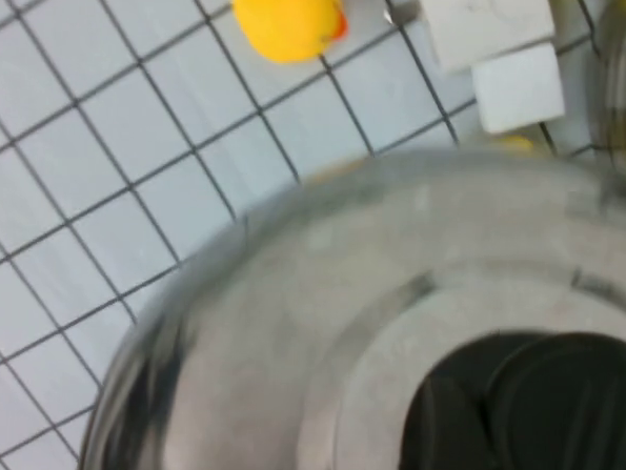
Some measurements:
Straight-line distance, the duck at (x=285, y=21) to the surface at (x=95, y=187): 14 centimetres.
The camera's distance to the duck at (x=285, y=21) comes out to 30 centimetres.
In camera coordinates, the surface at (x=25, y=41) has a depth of 33 centimetres.
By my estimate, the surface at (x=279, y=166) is 34 centimetres from the camera.
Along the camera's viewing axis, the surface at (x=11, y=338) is 37 centimetres out.
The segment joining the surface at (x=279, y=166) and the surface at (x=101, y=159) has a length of 10 centimetres.
